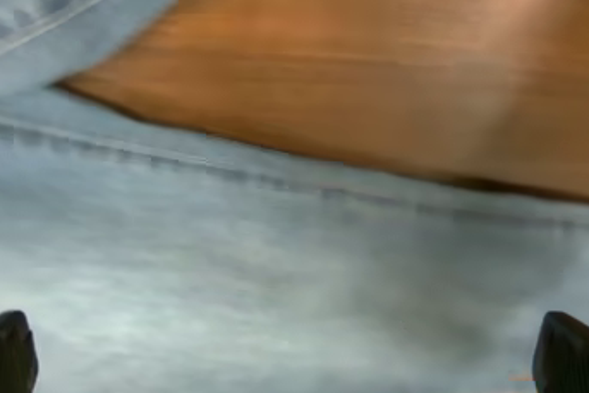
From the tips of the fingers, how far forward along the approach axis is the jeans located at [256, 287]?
Estimated 18.4 cm.
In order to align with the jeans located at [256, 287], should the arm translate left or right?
Easy: left.
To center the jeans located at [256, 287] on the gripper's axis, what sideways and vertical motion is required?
The gripper should go 1.9 cm left and 14.7 cm down.
